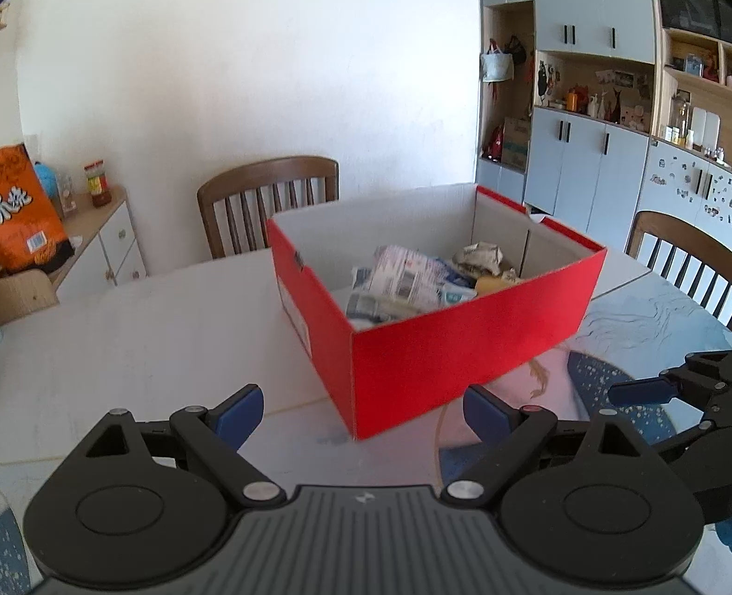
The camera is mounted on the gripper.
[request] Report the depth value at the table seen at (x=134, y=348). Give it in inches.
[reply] It's about 13.0 inches away.
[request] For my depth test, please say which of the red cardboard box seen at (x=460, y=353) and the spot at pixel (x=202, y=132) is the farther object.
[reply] The spot at pixel (x=202, y=132) is further away.
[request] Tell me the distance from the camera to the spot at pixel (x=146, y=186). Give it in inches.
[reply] The camera is 35.3 inches from the spot at pixel (x=146, y=186).
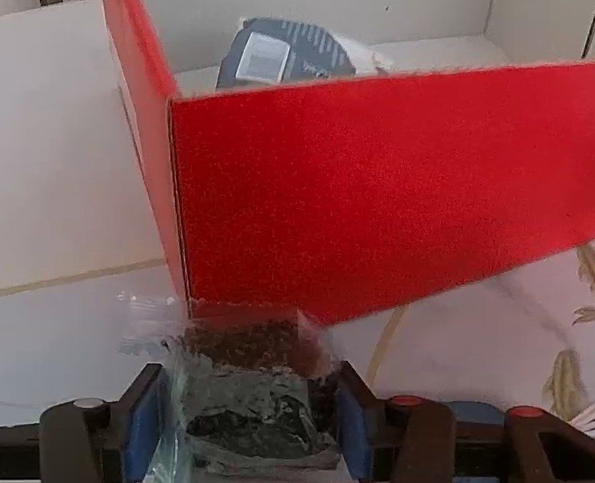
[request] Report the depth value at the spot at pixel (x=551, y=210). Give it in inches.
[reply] It's about 8.2 inches away.
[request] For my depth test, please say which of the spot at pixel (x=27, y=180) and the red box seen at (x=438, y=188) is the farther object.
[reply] The spot at pixel (x=27, y=180) is further away.
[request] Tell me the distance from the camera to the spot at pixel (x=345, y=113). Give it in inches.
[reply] The camera is 5.2 inches from the spot at pixel (x=345, y=113).
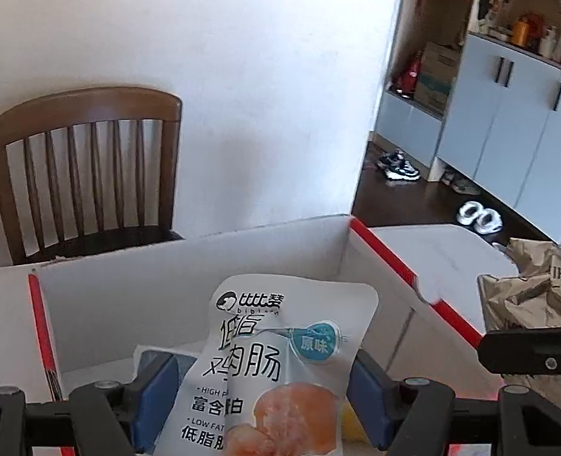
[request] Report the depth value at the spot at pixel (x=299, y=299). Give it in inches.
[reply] It's about 6.3 inches away.
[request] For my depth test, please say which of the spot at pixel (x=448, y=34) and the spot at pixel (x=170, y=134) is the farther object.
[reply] The spot at pixel (x=448, y=34) is further away.
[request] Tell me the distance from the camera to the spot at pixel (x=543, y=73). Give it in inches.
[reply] The camera is 74.8 inches from the spot at pixel (x=543, y=73).
